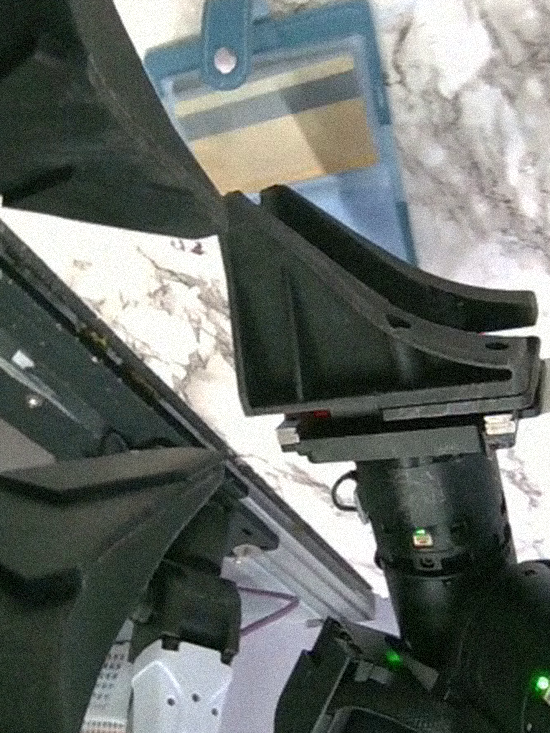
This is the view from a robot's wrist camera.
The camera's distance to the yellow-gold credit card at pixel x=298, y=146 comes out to 30.8 centimetres.
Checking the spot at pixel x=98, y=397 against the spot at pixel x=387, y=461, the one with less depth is the spot at pixel x=387, y=461.
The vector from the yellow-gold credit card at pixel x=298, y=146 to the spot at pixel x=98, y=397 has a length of 27.3 centimetres.
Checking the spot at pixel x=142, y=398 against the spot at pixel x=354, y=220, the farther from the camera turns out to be the spot at pixel x=142, y=398.
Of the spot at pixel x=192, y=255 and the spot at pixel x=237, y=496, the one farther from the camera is the spot at pixel x=237, y=496.
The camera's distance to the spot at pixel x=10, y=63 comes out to 6.4 centimetres.
